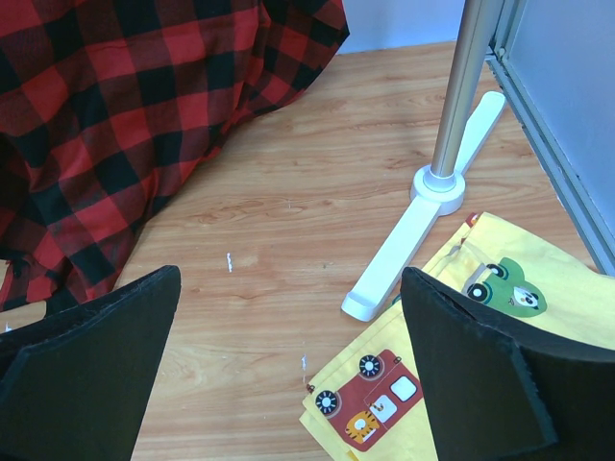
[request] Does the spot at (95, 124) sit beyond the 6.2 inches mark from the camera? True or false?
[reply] True
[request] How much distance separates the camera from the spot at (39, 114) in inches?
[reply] 13.8 inches
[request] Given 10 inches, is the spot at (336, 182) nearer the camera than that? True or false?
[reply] False
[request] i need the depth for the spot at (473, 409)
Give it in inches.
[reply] 3.5 inches
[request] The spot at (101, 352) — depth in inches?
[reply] 3.7 inches
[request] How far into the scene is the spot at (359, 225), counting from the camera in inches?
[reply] 17.0 inches
